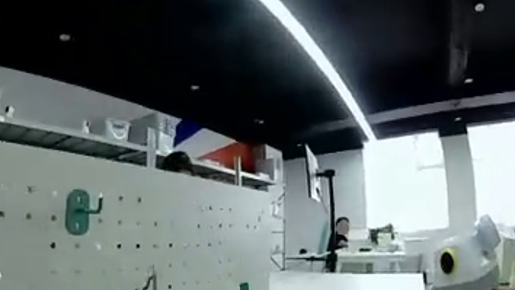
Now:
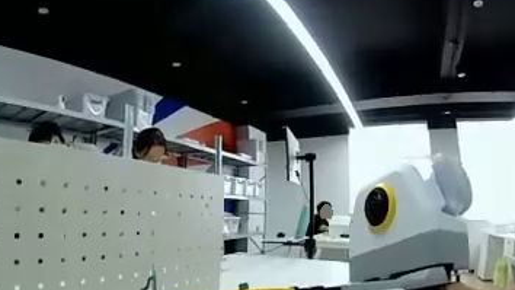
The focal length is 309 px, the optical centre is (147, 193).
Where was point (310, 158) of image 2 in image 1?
[329, 174]
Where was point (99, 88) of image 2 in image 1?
[121, 113]
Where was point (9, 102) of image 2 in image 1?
[34, 127]
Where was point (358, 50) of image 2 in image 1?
[369, 64]
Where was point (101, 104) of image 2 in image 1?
[123, 128]
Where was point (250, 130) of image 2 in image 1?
[267, 149]
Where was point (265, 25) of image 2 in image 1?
[279, 45]
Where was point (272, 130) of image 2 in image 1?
[289, 148]
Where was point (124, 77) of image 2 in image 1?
[144, 102]
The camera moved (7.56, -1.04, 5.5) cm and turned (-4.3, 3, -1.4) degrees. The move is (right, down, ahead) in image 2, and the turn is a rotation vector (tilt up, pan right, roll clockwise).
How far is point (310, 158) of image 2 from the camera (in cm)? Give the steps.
Match in image 1: (329, 174)
Lens distortion: too large to triangulate
Depth by eye ≈ 204.3 cm
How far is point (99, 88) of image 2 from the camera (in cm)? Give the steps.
Match in image 1: (121, 113)
Lens distortion: too large to triangulate
Depth by eye ≈ 335.2 cm
